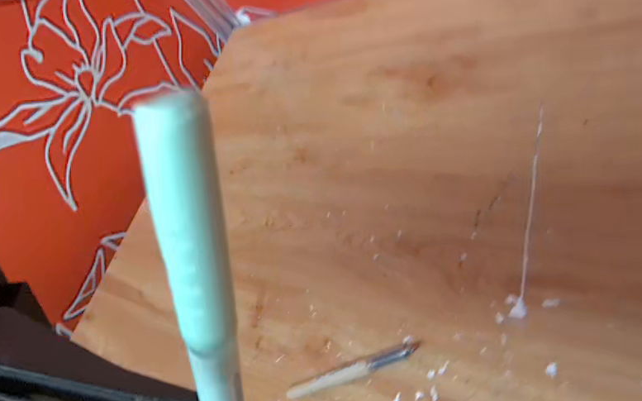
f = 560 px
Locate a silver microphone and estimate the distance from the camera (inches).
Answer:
I can't see the silver microphone here.
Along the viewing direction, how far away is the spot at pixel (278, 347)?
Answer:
Approx. 21.1 inches.
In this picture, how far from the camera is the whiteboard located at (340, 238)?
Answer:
This image doesn't seem to have a whiteboard in it.
